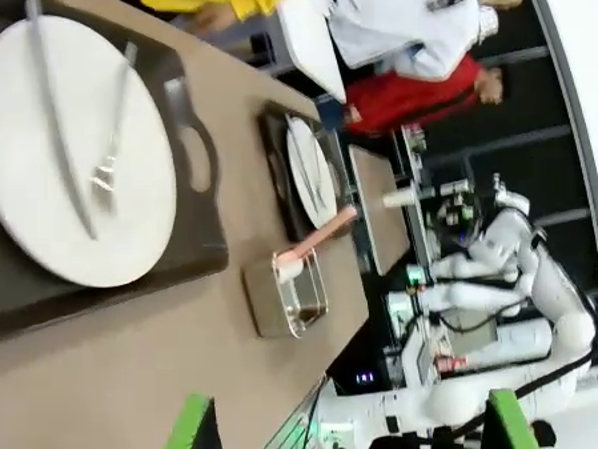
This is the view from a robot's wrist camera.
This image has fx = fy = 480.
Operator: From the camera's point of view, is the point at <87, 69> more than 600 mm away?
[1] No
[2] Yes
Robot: [1] No
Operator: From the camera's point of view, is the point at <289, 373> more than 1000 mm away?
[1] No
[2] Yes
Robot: [1] No
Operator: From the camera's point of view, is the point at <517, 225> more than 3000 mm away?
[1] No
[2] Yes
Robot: [1] No
